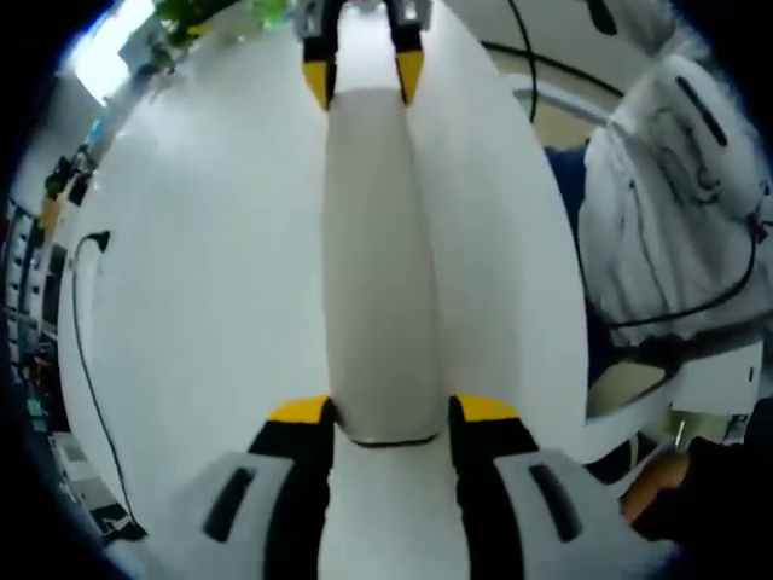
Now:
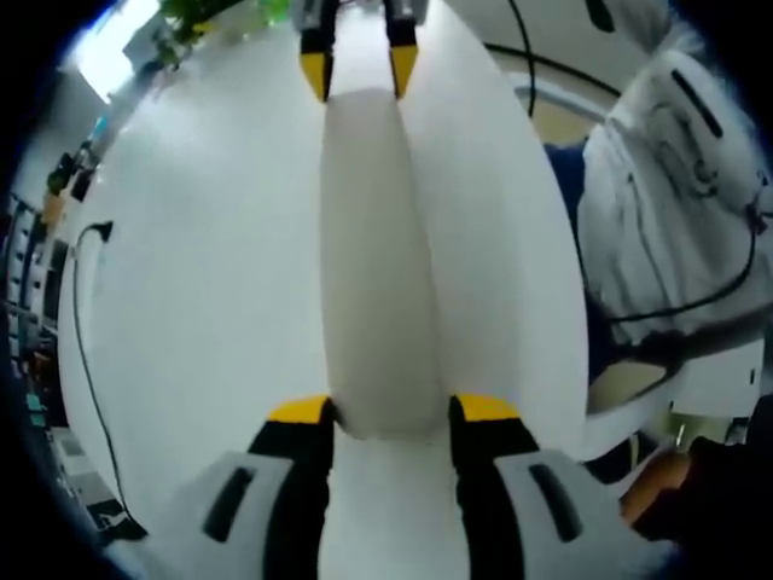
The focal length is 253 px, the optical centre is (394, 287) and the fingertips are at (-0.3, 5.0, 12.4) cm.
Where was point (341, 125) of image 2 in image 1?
[344, 128]
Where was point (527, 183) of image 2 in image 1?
[529, 192]
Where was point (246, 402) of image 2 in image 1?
[247, 403]
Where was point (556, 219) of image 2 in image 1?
[557, 225]
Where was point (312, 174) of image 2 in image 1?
[313, 182]
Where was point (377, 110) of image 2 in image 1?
[381, 113]
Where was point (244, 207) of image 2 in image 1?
[244, 215]
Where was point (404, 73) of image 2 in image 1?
[411, 79]
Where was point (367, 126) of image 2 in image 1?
[372, 130]
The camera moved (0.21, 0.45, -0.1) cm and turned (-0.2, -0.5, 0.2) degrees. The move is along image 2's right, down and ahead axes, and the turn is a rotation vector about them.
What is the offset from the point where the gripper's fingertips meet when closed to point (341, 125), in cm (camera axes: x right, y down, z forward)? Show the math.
In image 1: (344, 128)
Lens distortion: too large to triangulate
Depth ≈ 14.1 cm
Right of the camera ≈ -3.5 cm
Down from the camera ≈ -10.8 cm
From the fingertips = (right, down, depth) - fingertips = (-3.5, -10.8, 14.1) - (-0.3, 5.0, 12.4) = (-3.2, -15.8, 1.7) cm
Would closing now pinch that exact spot? no
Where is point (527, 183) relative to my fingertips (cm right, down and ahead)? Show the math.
In image 1: (529, 192)
Lens distortion: too large to triangulate
Depth ≈ 16.2 cm
Right of the camera ≈ 10.2 cm
Down from the camera ≈ -8.0 cm
From the fingertips = (right, down, depth) - fingertips = (10.2, -8.0, 16.2) - (-0.3, 5.0, 12.4) = (10.5, -13.0, 3.8) cm
Would closing now pinch that exact spot? no
